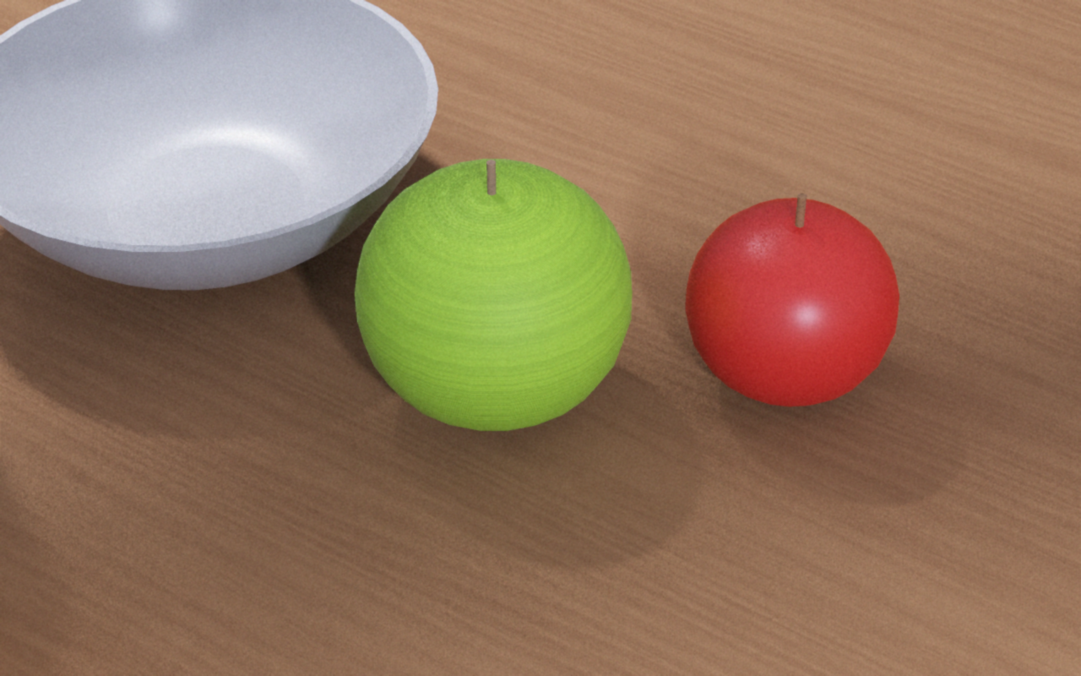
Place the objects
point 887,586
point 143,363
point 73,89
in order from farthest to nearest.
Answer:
1. point 73,89
2. point 143,363
3. point 887,586

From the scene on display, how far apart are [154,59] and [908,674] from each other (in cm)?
34.0

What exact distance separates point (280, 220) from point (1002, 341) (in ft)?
0.76

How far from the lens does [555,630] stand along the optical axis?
54.9cm

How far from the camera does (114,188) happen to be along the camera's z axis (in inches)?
27.13

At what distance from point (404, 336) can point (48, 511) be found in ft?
0.37

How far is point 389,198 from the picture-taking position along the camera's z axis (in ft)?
2.27

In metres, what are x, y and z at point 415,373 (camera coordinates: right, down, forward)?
(-0.034, 0.010, 0.571)

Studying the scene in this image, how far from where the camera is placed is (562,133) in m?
0.72

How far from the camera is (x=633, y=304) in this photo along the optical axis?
25.57 inches

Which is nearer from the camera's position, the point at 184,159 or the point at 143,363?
the point at 143,363

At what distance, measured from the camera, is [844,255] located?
0.58 m

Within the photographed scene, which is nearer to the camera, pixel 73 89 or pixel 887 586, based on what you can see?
pixel 887 586

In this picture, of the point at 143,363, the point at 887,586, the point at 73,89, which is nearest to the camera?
the point at 887,586

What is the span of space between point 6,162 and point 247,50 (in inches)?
3.75

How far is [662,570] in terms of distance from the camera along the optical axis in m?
0.56

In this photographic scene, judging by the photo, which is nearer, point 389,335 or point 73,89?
point 389,335

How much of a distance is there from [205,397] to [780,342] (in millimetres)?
171

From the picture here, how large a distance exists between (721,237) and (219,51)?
0.703 ft

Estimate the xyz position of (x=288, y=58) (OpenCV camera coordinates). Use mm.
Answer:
(-86, -95, 714)

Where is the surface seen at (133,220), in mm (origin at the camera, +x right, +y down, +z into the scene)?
(-132, -38, 676)

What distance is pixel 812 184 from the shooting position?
2.284 ft

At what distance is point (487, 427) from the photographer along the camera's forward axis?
0.58m
